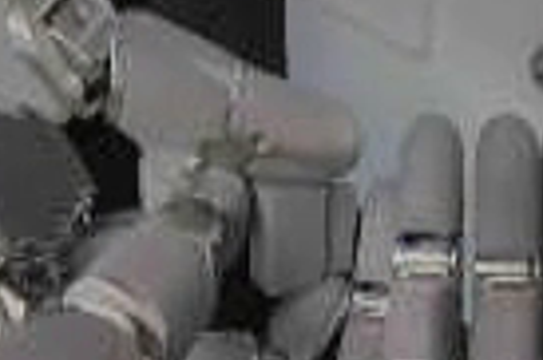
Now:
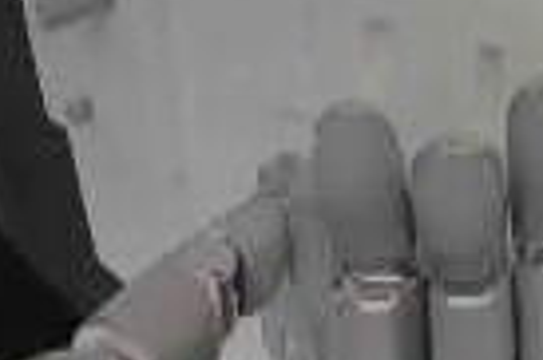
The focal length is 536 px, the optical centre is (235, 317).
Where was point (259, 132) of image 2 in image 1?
[536, 15]
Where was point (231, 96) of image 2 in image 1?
out of view
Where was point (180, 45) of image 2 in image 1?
out of view
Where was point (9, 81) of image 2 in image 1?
out of view
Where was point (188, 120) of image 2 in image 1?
out of view
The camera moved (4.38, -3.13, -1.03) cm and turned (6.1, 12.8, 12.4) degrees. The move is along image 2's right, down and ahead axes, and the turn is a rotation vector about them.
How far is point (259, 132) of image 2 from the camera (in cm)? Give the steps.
In image 1: (536, 15)
Lens distortion: too large to triangulate
Depth ≈ 21.7 cm
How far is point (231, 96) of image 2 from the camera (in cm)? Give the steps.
In image 1: out of view, so can't triangulate
Depth ≈ 21.8 cm
